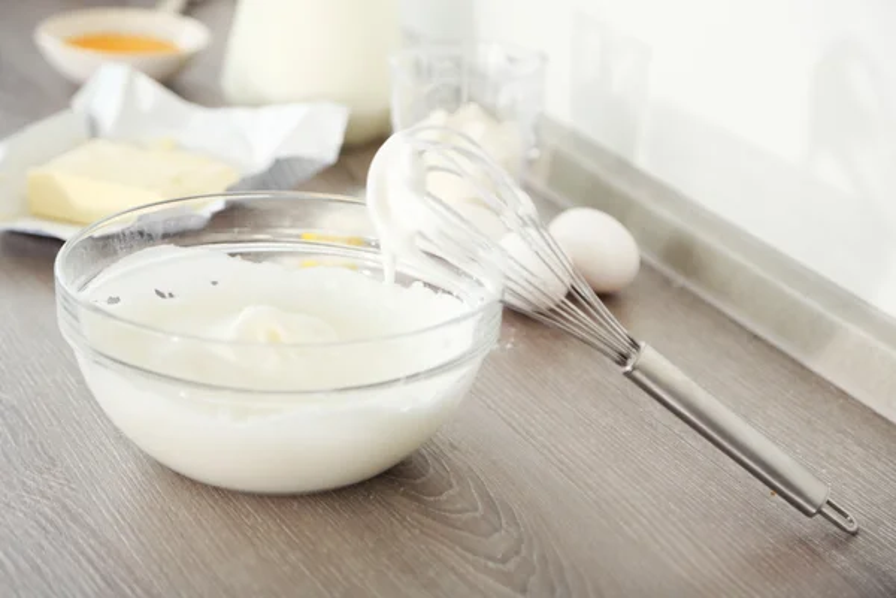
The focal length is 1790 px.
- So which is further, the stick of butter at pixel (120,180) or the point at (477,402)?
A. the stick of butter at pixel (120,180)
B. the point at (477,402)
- A.
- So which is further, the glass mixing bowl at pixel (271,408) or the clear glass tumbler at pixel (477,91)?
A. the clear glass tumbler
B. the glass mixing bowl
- A.
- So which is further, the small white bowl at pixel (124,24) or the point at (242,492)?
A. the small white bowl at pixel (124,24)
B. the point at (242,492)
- A.
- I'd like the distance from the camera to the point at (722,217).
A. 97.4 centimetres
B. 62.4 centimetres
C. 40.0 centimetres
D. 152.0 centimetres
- A.
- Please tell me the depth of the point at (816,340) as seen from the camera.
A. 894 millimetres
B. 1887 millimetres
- A.
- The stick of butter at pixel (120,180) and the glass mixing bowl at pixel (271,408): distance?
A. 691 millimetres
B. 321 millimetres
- B.
